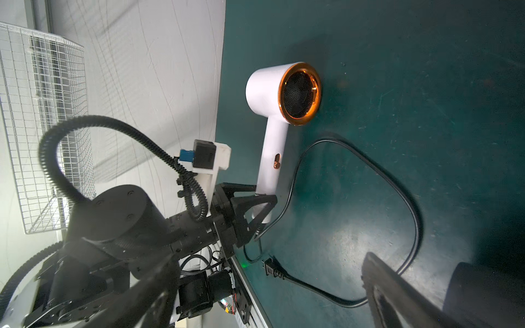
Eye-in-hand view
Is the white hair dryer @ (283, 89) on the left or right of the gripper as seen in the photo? right
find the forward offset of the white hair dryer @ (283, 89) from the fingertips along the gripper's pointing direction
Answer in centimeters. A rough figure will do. 18 cm
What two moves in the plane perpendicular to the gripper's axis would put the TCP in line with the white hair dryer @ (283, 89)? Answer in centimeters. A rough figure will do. 2 cm to the right, then 6 cm up
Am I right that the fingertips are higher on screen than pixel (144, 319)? yes
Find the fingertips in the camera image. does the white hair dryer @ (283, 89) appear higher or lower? higher
